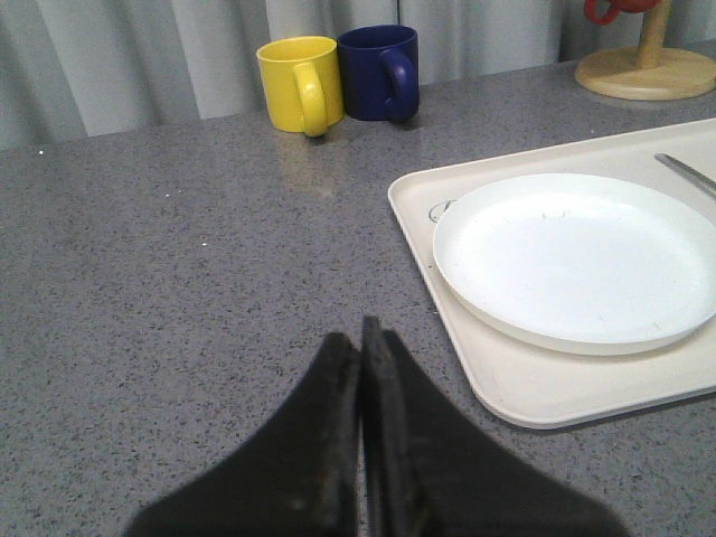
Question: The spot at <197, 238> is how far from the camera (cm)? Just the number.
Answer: 45.6

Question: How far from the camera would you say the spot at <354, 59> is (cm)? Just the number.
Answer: 58.2

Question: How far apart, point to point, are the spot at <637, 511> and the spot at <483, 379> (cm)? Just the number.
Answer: 9.3

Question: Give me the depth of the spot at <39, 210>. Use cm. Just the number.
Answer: 52.4

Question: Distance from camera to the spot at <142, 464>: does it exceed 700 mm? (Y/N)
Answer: N

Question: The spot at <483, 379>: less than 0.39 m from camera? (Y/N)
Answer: Y

